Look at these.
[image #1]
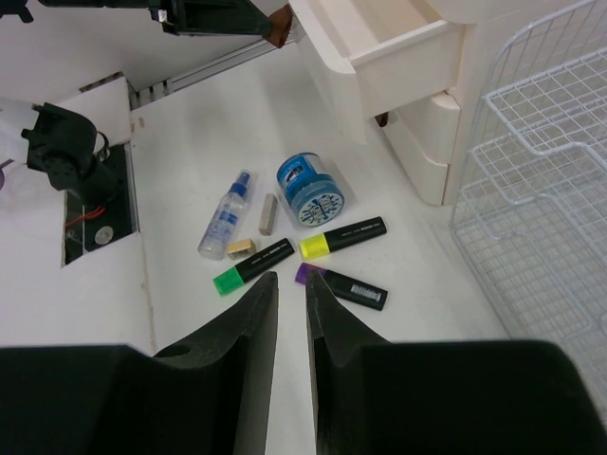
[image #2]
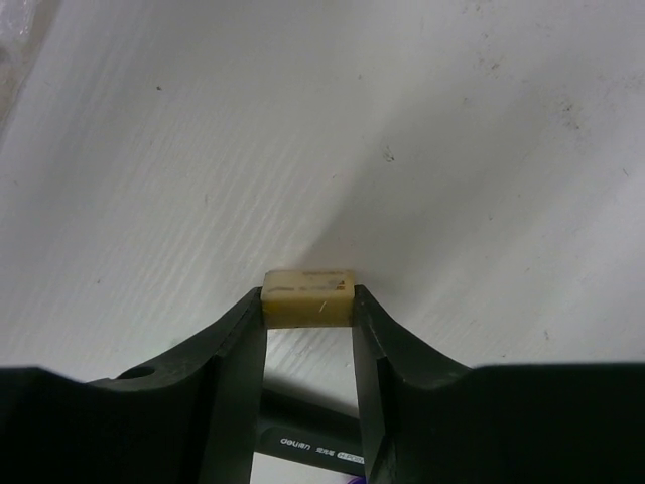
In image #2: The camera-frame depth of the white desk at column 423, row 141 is 5.3 inches.
